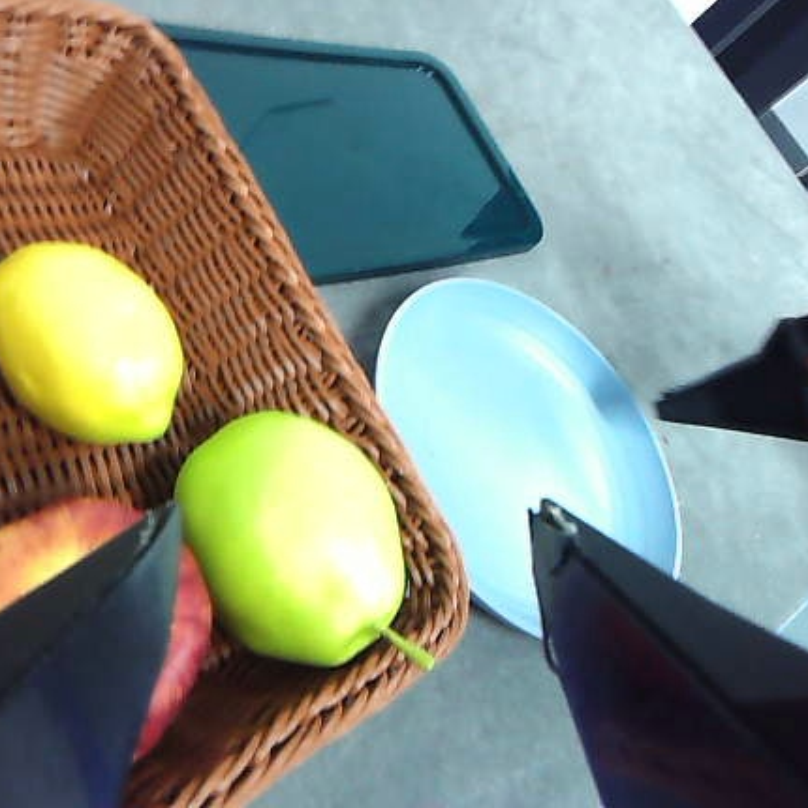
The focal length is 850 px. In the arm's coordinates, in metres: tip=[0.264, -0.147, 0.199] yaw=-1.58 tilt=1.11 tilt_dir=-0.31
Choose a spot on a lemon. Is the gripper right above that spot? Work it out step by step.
Lemon: pixel (83, 339)
Spot straight below the gripper: (40, 777)
Gap right in the picture ≈ -0.029 m, after correcting for the viewing angle (in raw pixels, the point is right of the landing spot)
Gap up in the picture ≈ 0.114 m
Picture right, in the arm's axes = (cos(yaw), sin(yaw)) = (cos(-1.58), sin(-1.58)) = (-0.009, -1.000)
Picture up, in the arm's axes = (-sin(yaw), cos(yaw)) = (1.000, -0.009)
Move = gap right × picture right + gap up × picture up = -0.029 × (-0.009, -1.000) + 0.114 × (1.000, -0.009) = (0.114, 0.028) m
Goal = tip + move = (0.264, -0.147) + (0.114, 0.028) = (0.378, -0.119) m
Distance to move = √(0.114² + 0.028²) = 0.117 m
Lined up (within 0.02 m)? 0.117 ≥ 0.02, so no
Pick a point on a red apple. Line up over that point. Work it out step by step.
Red apple: pixel (32, 549)
Spot straight below the gripper: (40, 777)
Gap right in the picture ≈ -0.030 m
Gap up in the picture ≈ 0.036 m
Picture right, in the arm's axes = (cos(yaw), sin(yaw)) = (cos(-1.58), sin(-1.58)) = (-0.009, -1.000)
Picture up, in the arm's axes = (-sin(yaw), cos(yaw)) = (1.000, -0.009)
Move = gap right × picture right + gap up × picture up = -0.030 × (-0.009, -1.000) + 0.036 × (1.000, -0.009) = (0.036, 0.030) m
Goal = tip + move = (0.264, -0.147) + (0.036, 0.030) = (0.300, -0.117) m
Distance to move = √(0.036² + 0.030²) = 0.047 m
Lined up to begin with (within 0.02 m)? 0.047 ≥ 0.02, so no
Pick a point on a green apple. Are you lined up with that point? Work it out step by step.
Green apple: pixel (292, 521)
Spot straight below the gripper: (40, 777)
Gap right in the picture ≈ 0.042 m
Gap up in the picture ≈ 0.062 m
Picture right, in the arm's axes = (cos(yaw), sin(yaw)) = (cos(-1.58), sin(-1.58)) = (-0.009, -1.000)
Picture up, in the arm's axes = (-sin(yaw), cos(yaw)) = (1.000, -0.009)
Move = gap right × picture right + gap up × picture up = 0.042 × (-0.009, -1.000) + 0.062 × (1.000, -0.009) = (0.062, -0.043) m
Goal = tip + move = (0.264, -0.147) + (0.062, -0.043) = (0.326, -0.190) m
Distance to move = √(0.062² + (-0.043)²) = 0.075 m
Lined up (within 0.02 m)? 0.075 ≥ 0.02, so no
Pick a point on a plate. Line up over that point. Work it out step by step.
Plate: pixel (513, 414)
Spot straight below the gripper: (40, 777)
Gap right in the picture ≈ 0.212 m
Gap up in the picture ≈ 0.208 m
Picture right, in the arm's axes = (cos(yaw), sin(yaw)) = (cos(-1.58), sin(-1.58)) = (-0.009, -1.000)
Picture up, in the arm's axes = (-sin(yaw), cos(yaw)) = (1.000, -0.009)
Move = gap right × picture right + gap up × picture up = 0.212 × (-0.009, -1.000) + 0.208 × (1.000, -0.009) = (0.206, -0.214) m
Goal = tip + move = (0.264, -0.147) + (0.206, -0.214) = (0.470, -0.361) m
Distance to move = √(0.206² + (-0.214)²) = 0.297 m
Lined up to begin with (within 0.02 m)? 0.297 ≥ 0.02, so no
